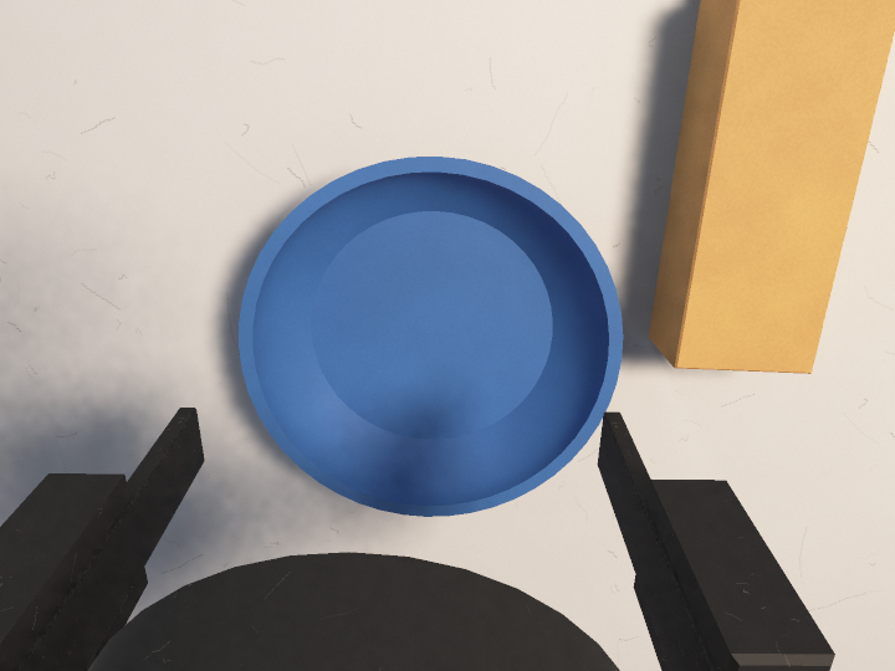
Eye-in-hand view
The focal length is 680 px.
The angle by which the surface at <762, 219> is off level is 0°.
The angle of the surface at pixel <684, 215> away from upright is 0°.
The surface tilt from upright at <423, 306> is 90°.
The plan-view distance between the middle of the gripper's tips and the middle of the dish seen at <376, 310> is 0.7 cm.
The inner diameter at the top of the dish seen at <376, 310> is 10.9 cm.
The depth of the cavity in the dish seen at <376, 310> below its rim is 2.0 cm.
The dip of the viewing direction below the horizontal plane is 70°.
